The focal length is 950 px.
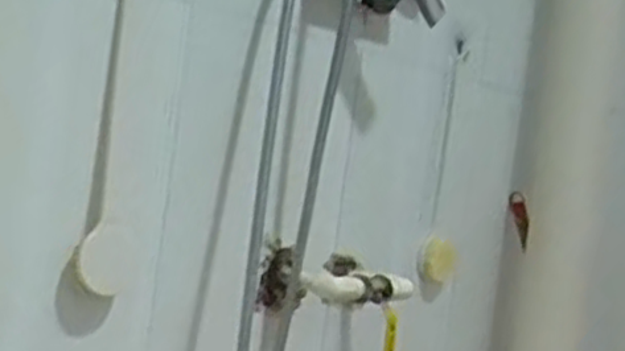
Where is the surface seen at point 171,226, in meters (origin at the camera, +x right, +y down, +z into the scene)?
(-0.153, 0.055, 1.029)

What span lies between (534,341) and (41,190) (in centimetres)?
86.5

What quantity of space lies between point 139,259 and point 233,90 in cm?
22.4

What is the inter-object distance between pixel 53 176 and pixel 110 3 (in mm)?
185

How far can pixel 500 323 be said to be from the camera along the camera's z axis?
4.694ft

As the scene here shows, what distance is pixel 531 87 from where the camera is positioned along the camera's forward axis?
1.553m

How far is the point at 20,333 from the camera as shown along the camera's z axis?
905 mm

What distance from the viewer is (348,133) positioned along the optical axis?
123.3cm

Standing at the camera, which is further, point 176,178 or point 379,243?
point 379,243

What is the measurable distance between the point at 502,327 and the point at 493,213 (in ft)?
0.564

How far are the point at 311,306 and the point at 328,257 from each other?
0.294 feet

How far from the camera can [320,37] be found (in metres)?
1.119

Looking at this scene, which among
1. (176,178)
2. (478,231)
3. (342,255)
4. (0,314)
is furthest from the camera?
(478,231)

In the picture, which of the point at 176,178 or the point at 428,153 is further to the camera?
the point at 428,153

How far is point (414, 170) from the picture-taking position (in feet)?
4.477

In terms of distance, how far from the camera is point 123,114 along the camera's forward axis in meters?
0.977

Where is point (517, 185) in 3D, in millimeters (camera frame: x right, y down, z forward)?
(321, 15, 1505)

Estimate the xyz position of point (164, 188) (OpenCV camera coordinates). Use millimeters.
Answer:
(-160, 14, 1022)

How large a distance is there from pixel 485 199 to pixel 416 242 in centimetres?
13.9

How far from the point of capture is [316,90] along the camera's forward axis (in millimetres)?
1134

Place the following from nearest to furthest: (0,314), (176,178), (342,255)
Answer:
(0,314)
(176,178)
(342,255)

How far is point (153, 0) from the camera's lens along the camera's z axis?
38.96 inches

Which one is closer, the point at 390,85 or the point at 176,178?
the point at 176,178
